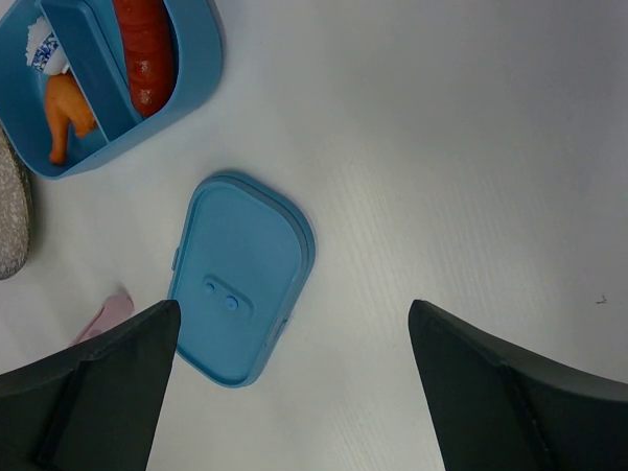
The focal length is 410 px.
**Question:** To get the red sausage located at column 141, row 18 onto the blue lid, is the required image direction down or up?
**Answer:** Down

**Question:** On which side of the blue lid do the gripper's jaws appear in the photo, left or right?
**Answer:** Right

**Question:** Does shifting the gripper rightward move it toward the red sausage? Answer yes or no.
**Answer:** No

